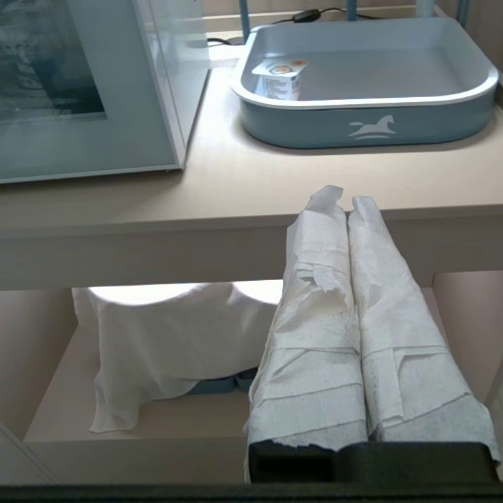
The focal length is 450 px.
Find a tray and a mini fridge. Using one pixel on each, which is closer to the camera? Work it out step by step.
Tray: pixel (398, 75), depth ≈ 72.0 cm
Mini fridge: pixel (19, 89), depth ≈ 44.8 cm
Depths: 44.8 < 72.0
Closer to the camera: mini fridge
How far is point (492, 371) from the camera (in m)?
0.686
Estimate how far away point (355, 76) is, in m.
0.731
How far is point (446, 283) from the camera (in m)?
0.910
